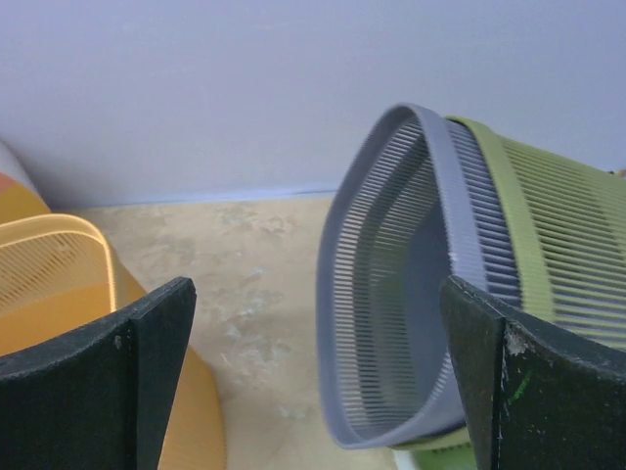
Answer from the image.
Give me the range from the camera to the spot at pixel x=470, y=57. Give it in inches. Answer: 21.0 inches.
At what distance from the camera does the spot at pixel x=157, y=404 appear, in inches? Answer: 4.5 inches.
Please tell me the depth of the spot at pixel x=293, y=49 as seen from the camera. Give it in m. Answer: 0.539 meters.
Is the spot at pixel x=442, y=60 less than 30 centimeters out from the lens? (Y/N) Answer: N.
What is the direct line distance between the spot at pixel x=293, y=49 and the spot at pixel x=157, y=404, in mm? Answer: 509 millimeters.
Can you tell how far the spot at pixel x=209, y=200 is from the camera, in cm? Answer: 74.9 centimeters.
